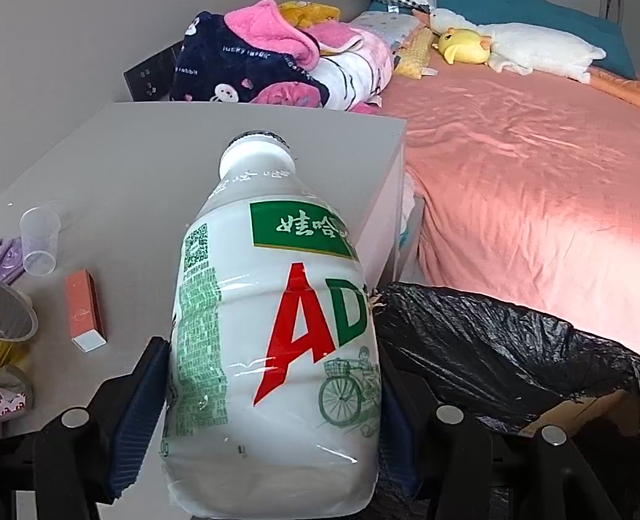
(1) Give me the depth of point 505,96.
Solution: Maybe 1019 mm.
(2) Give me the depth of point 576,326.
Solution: Maybe 785 mm.
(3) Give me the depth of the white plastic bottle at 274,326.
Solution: Maybe 92 mm.
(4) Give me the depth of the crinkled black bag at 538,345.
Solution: Maybe 313 mm.
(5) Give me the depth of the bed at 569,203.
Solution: Maybe 697 mm.
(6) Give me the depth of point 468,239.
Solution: Maybe 798 mm.
